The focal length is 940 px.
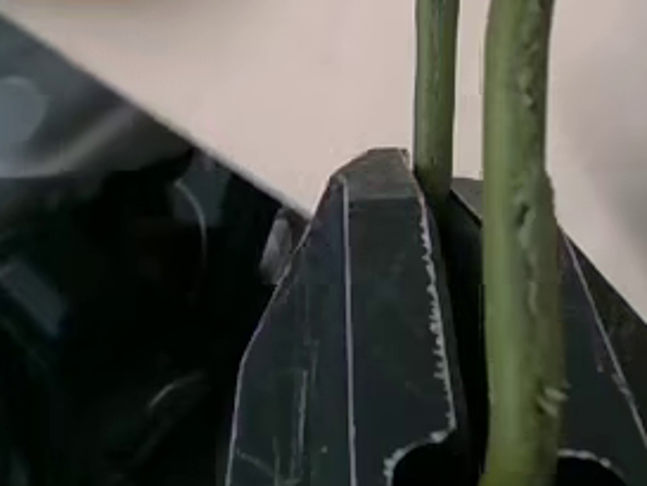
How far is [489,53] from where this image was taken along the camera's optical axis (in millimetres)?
57

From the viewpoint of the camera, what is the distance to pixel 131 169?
0.42m

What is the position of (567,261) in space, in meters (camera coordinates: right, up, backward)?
(0.019, -0.001, -0.072)

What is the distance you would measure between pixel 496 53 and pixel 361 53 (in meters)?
0.10

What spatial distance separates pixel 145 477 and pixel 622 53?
25.6cm

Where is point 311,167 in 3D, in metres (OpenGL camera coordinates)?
(-0.002, 0.013, -0.162)

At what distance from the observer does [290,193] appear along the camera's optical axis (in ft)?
0.54

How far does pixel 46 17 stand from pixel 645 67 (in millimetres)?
135

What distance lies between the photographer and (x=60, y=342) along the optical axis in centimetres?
35.0

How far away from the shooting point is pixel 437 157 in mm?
94

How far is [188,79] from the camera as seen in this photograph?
179 millimetres

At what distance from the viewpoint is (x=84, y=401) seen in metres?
0.34

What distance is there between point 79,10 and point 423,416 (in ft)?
0.53

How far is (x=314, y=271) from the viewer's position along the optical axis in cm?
7.1

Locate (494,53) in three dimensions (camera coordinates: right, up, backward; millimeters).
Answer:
(11, 12, -57)

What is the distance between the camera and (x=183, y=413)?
0.34 m

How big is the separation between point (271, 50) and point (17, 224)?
274 millimetres
